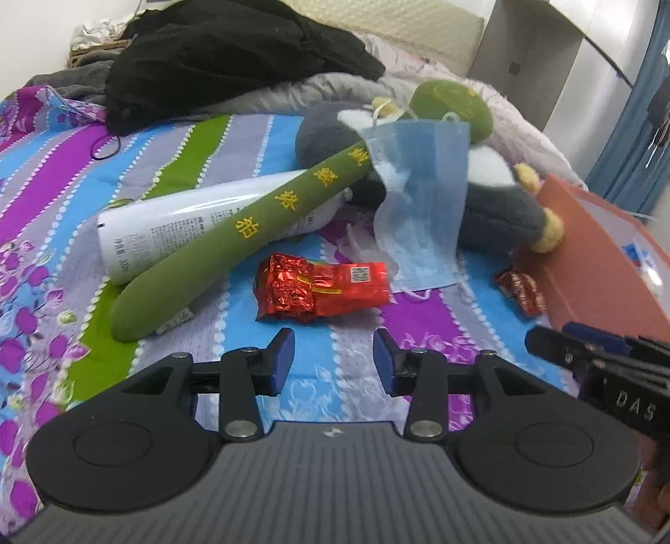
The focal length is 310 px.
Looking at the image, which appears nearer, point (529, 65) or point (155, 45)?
point (155, 45)

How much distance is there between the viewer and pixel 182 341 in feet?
0.620

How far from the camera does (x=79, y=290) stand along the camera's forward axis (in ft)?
0.607

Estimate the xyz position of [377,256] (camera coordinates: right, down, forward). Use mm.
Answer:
(37, -6, 272)

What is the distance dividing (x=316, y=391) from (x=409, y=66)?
106.5 cm

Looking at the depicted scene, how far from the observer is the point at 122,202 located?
0.255 m

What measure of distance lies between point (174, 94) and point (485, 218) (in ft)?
1.445

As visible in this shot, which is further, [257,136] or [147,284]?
[257,136]

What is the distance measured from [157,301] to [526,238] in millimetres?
335

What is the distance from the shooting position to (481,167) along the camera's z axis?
295 millimetres

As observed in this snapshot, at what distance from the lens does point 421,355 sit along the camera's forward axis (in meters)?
0.102

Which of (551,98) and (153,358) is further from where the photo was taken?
(551,98)

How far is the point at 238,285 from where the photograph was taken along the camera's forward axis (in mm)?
232

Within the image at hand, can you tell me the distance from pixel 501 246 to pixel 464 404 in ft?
0.580

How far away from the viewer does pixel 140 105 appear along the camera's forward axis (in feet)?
1.152

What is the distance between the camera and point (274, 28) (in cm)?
38.4

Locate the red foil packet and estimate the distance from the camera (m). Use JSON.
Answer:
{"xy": [321, 289], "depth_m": 0.238}

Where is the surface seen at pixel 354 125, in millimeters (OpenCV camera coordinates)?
(20, -139, 297)
